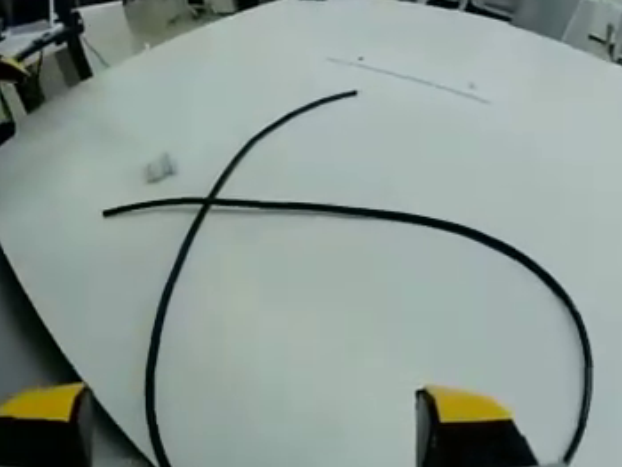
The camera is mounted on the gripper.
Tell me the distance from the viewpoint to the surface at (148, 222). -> Approximately 33.6 centimeters.
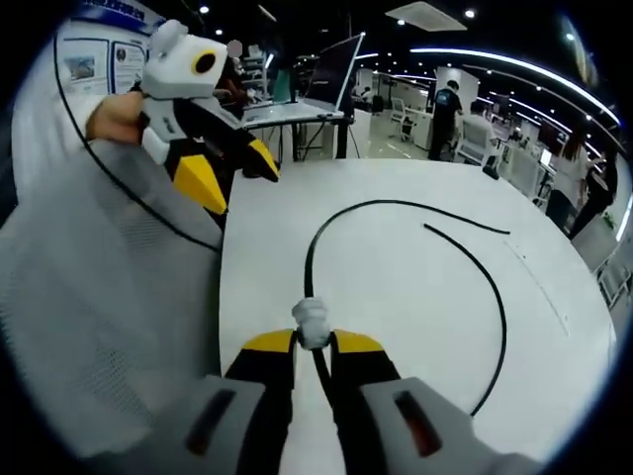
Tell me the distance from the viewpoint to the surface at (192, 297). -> Approximately 22.8 centimeters.
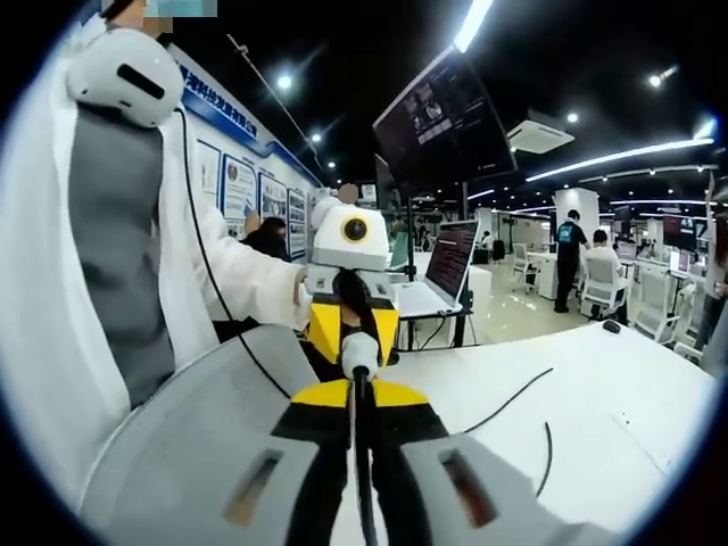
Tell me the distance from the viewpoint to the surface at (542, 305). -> Approximately 305.8 centimeters.
